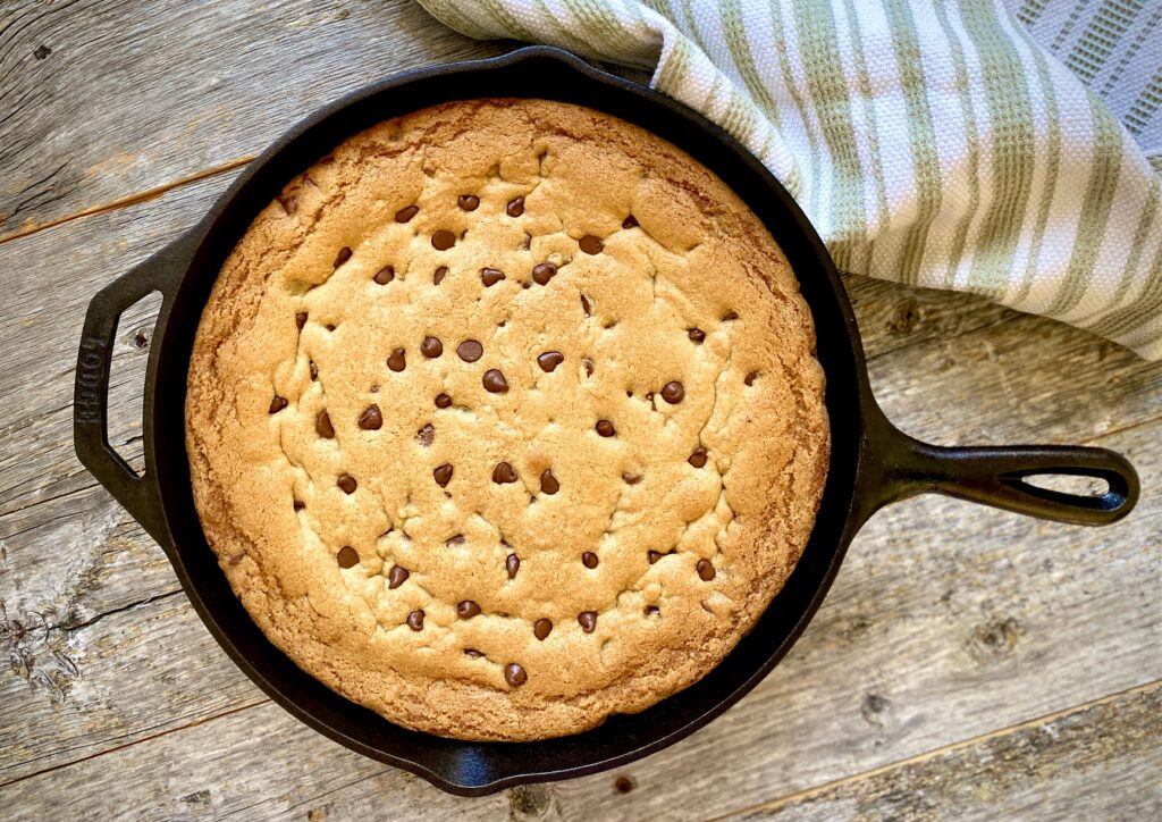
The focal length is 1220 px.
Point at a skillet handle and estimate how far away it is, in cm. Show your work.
Pixel: (99, 383)
Edges: (117, 501), (134, 269)
Size in the image = √((134 − 117)² + (501 − 269)²) = 233 px
Physical size ≈ 9.8 cm
Distance = focal length × physical size / size in the image = 1220 × 9.8 / 233 = 51.3 cm
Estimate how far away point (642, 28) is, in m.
0.525
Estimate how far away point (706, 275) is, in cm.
53.2
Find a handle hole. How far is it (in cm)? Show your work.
Pixel: (131, 379)
Edges: (124, 458), (142, 298)
Size in the image = √((142 − 124)² + (458 − 298)²) = 161 px
Physical size ≈ 7.8 cm
Distance = focal length × physical size / size in the image = 1220 × 7.8 / 161 = 59.1 cm
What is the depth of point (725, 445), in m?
0.538
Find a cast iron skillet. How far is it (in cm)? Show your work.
Pixel: (845, 396)
Edges: (82, 380), (1130, 494)
Size in the image = √((1130 − 82)² + (494 − 380)²) = 1054 px
Physical size ≈ 45.5 cm
Distance = focal length × physical size / size in the image = 1220 × 45.5 / 1054 = 52.7 cm
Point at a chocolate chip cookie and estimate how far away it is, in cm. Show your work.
Pixel: (506, 420)
Edges: (186, 429), (823, 405)
Size in the image = √((823 − 186)² + (429 − 405)²) = 637 px
Physical size ≈ 28.0 cm
Distance = focal length × physical size / size in the image = 1220 × 28.0 / 637 = 53.6 cm
